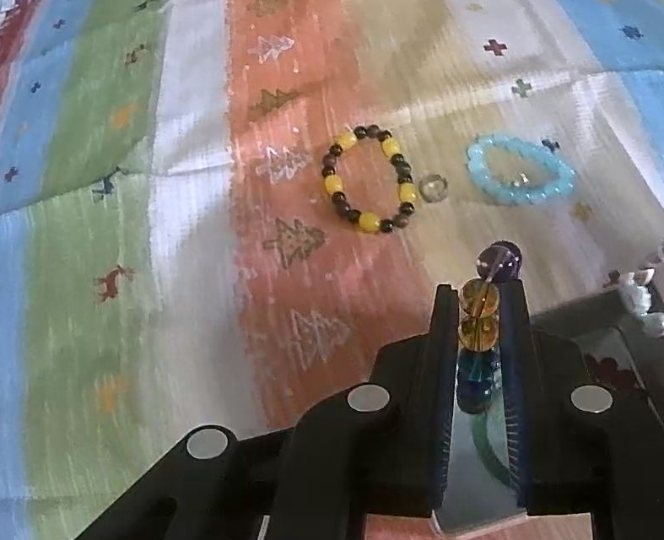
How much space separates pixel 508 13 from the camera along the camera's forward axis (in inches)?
16.14

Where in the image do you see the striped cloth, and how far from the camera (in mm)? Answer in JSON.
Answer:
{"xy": [638, 24], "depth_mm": 388}

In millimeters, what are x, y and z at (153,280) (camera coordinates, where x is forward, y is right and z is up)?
(346, -125, -11)

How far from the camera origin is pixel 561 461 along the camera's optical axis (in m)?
0.066

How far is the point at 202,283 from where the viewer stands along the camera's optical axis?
13.32 inches

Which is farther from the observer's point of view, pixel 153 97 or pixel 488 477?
pixel 153 97

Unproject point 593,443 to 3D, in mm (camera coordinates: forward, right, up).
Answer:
(67, 36, -27)

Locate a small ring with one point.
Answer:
(433, 190)

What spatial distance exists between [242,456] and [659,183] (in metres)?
0.352

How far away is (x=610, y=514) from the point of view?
0.174 ft

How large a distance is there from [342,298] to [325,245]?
0.130ft

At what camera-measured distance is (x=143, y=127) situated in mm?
410

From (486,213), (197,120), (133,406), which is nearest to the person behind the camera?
(133,406)

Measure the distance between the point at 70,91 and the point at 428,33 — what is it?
14.13 inches

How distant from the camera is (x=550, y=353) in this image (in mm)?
88

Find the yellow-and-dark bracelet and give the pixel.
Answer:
(372,192)

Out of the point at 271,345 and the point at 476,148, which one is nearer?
the point at 271,345

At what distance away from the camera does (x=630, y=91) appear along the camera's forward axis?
343 millimetres

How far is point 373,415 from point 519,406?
0.023 meters

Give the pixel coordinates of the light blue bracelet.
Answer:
(520,171)

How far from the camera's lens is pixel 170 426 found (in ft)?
0.969
